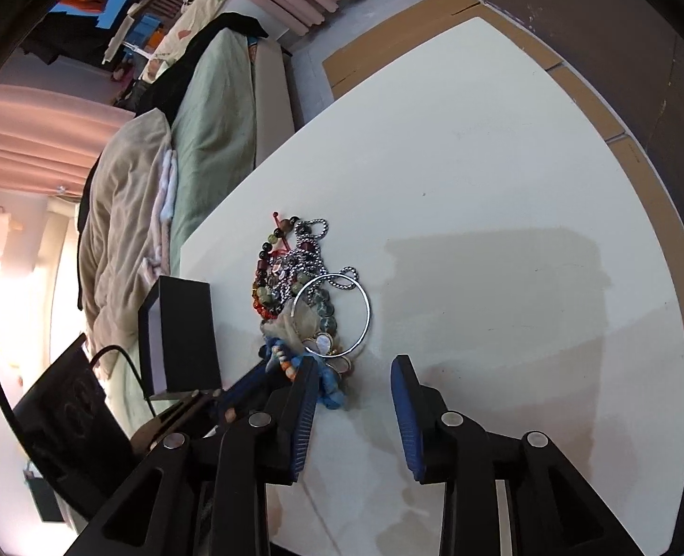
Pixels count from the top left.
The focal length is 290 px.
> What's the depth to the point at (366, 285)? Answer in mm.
167mm
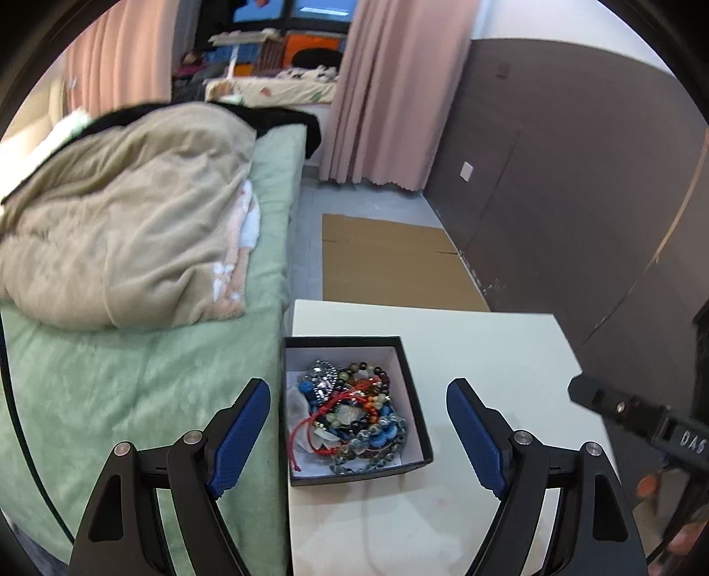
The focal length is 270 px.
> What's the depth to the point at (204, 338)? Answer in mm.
266mm
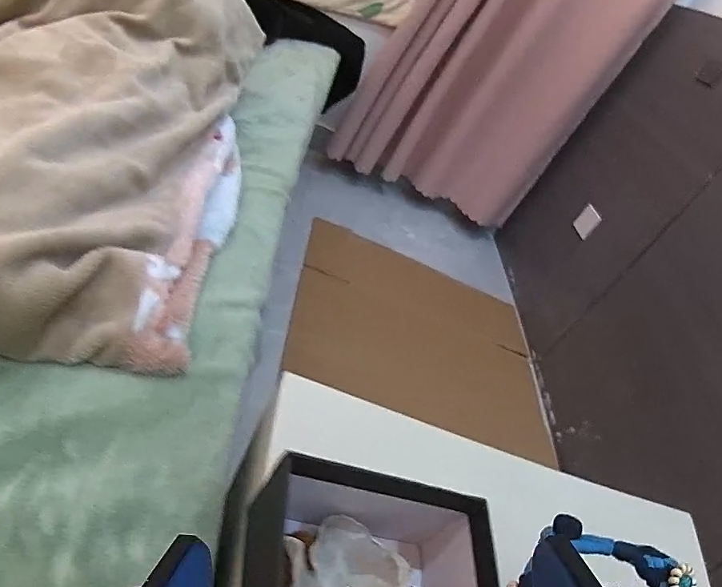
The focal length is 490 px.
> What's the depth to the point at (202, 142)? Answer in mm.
431mm
